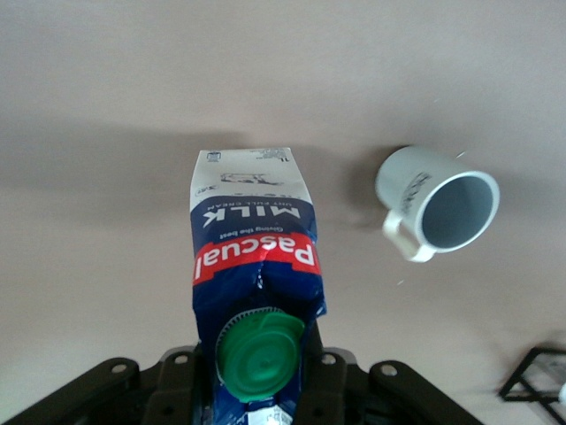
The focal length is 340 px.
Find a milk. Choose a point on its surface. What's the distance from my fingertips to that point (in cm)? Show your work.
Where the fingertips would meet: pixel (264, 346), depth ≈ 16.4 cm
Milk: pixel (252, 256), depth ≈ 12.5 cm
Forward = object depth - fingertip depth = 12.5 - 16.4 = -3.9 cm
Right of the fingertips ≈ -0.2 cm
Down from the fingertips ≈ -4.8 cm
Total distance = √(forward² + right² + down²) = √((-3.9)² + (-0.2)² + (-4.8)²) = 6.2 cm
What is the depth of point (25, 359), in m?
0.406
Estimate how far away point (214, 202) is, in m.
0.162
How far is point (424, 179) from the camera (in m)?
0.308
